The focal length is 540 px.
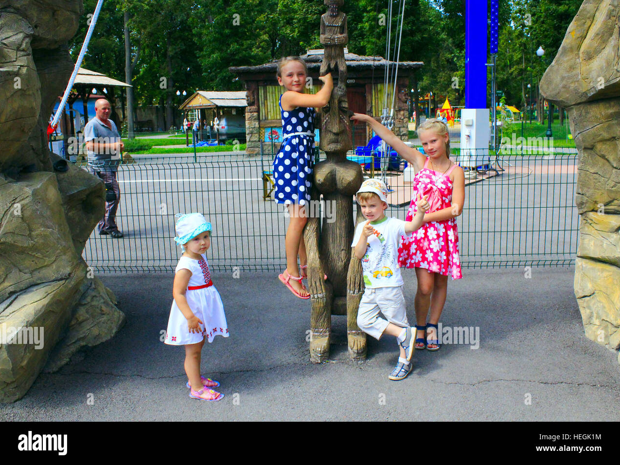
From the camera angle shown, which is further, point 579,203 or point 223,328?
point 579,203

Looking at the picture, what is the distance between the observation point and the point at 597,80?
13.5 feet

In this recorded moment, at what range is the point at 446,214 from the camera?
161 inches

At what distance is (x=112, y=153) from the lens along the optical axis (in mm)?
8163

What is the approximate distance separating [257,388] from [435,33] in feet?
109

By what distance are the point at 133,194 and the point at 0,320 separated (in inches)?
367

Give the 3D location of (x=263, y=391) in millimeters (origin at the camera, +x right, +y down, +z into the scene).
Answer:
(-327, 1126, 3846)

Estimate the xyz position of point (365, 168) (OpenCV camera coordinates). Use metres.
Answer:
(1.38, -1.59, 13.42)

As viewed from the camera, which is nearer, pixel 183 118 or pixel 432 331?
pixel 432 331

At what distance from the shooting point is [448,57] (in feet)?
151

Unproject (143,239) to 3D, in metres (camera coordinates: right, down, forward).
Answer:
(-2.62, 0.11, 8.53)

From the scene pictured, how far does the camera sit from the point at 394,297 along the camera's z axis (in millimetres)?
3924

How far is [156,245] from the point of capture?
26.8 ft

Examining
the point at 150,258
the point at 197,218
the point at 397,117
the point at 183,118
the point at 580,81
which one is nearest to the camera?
the point at 197,218

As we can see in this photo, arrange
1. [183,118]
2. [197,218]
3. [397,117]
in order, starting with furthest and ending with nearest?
[183,118]
[397,117]
[197,218]

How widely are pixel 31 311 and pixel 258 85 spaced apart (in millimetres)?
18254

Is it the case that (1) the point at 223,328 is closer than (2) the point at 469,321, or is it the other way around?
(1) the point at 223,328

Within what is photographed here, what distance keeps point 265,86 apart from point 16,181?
17746 mm

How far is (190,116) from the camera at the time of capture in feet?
152

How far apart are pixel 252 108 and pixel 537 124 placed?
24434 millimetres

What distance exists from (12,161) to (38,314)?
1269mm

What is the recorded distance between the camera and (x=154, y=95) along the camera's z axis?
4565 cm
